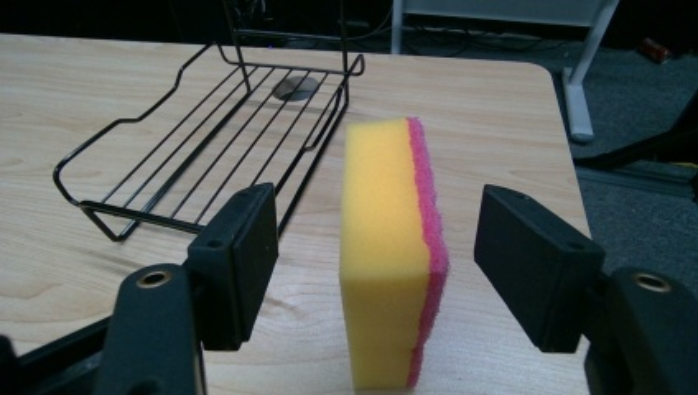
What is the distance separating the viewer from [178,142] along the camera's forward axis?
32.0 cm

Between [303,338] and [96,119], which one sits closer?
[303,338]

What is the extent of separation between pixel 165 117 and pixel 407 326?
32.8cm

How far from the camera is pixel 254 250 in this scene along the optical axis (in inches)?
3.25

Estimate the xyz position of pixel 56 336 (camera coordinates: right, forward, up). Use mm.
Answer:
(-165, 202, -79)

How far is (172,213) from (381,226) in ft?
0.690

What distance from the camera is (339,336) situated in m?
0.192

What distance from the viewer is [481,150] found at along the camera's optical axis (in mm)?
287

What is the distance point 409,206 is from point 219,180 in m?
0.213

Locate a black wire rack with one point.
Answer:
[214,139]

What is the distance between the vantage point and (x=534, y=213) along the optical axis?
86mm

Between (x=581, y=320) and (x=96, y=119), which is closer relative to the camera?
(x=581, y=320)

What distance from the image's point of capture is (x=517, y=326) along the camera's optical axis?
0.190m

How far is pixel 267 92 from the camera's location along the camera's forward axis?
0.364 metres

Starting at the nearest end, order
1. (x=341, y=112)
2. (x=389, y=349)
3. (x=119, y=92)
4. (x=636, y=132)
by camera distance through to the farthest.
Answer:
(x=389, y=349) → (x=341, y=112) → (x=119, y=92) → (x=636, y=132)

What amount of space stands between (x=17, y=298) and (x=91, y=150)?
0.484 feet

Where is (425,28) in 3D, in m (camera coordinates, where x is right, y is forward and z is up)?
(0.412, 1.876, 0.895)

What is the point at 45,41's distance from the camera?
1.632ft
